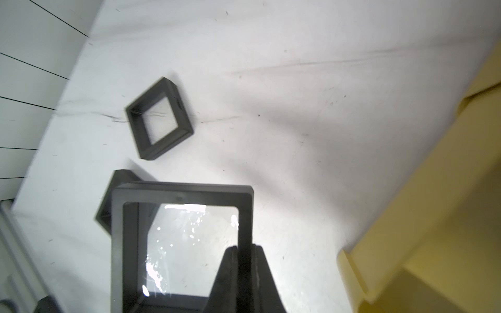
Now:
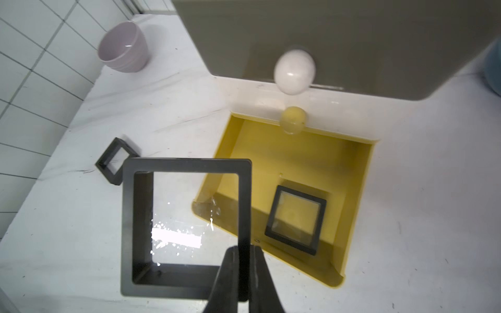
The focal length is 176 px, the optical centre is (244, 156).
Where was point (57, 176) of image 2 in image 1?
[77, 115]
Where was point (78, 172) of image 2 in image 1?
[105, 118]
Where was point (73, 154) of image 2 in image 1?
[97, 85]
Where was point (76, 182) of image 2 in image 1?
[103, 134]
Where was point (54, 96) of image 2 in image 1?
out of view
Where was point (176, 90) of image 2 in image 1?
out of view
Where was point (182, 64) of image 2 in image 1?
out of view
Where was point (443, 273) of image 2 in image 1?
out of view
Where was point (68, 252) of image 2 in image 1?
[97, 234]
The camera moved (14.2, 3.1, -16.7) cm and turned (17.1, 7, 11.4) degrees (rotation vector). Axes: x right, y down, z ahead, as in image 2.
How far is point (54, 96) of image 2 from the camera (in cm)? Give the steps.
Same point in image 1: out of view, so can't triangulate
Depth ≈ 41.3 cm
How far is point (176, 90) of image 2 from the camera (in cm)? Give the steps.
Same point in image 1: out of view, so can't triangulate
Depth ≈ 40.0 cm
